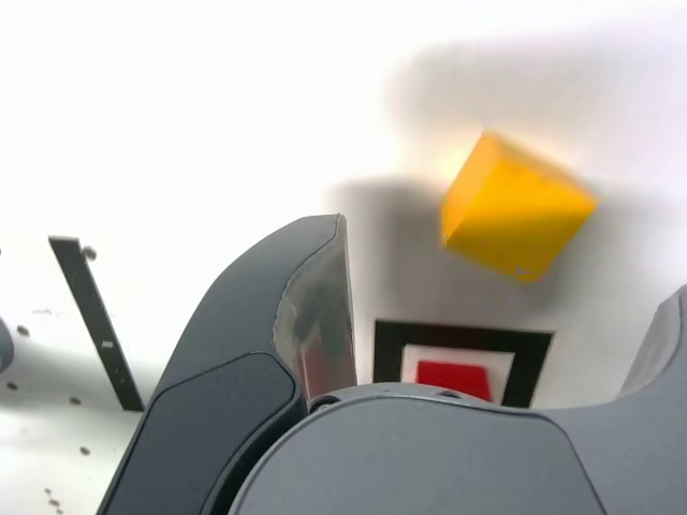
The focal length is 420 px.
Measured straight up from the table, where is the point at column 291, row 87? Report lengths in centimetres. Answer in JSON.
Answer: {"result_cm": 0.0}
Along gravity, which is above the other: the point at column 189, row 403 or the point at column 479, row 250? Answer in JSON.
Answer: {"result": "point at column 189, row 403"}
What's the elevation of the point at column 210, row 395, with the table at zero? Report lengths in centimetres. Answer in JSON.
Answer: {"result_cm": 14.3}
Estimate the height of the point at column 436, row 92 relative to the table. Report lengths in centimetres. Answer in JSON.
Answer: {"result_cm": 0.0}
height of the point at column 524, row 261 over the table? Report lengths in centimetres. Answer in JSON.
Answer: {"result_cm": 4.1}
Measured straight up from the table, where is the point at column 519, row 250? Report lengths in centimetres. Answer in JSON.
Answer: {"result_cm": 4.0}
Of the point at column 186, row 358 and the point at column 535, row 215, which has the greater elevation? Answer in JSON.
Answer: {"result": "point at column 186, row 358"}
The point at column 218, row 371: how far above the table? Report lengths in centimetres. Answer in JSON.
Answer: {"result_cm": 13.8}
